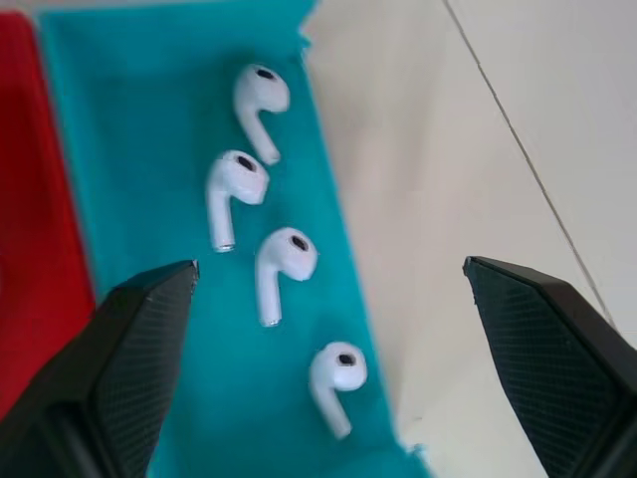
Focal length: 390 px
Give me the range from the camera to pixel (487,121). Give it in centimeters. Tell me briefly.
Maybe 29.3 cm.
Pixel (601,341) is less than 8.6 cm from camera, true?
yes
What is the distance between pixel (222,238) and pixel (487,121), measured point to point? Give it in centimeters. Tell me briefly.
Roughly 21.8 cm in a straight line.
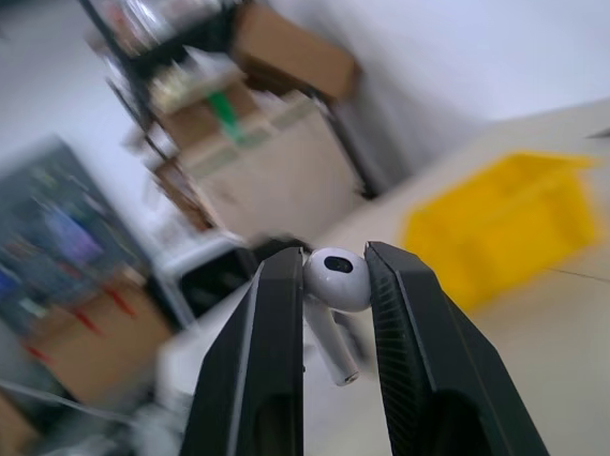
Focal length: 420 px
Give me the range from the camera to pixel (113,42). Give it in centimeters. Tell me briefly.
Maybe 118.5 cm.
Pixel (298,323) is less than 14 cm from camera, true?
yes
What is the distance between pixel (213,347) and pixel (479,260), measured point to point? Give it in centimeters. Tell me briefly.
Roughly 34.2 cm in a straight line.
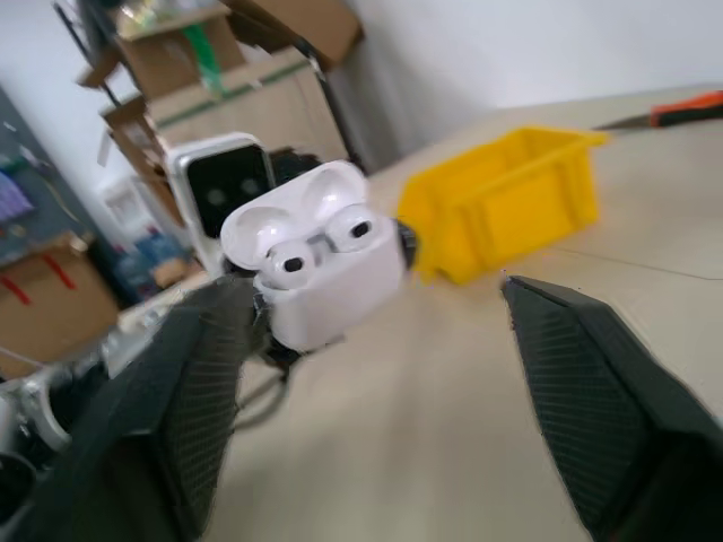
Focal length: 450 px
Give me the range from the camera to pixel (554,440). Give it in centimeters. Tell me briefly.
Maybe 7.8 cm.
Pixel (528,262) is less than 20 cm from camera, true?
no
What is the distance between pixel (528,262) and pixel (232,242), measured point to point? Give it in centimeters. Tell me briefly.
Roughly 30.7 cm in a straight line.
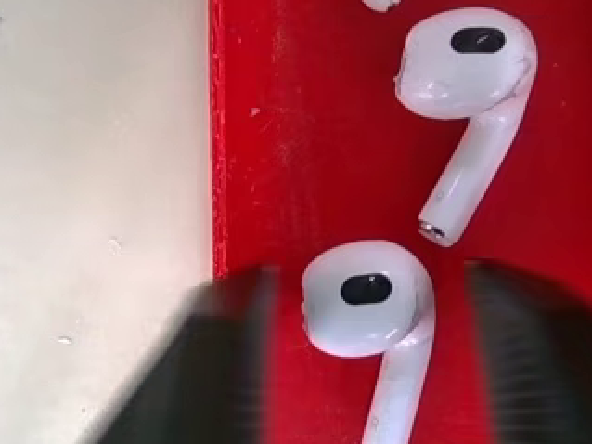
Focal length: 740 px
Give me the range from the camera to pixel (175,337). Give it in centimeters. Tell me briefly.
Maybe 8.2 cm.
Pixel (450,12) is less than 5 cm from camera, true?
no
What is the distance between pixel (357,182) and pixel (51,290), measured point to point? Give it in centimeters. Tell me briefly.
Roughly 5.0 cm in a straight line.
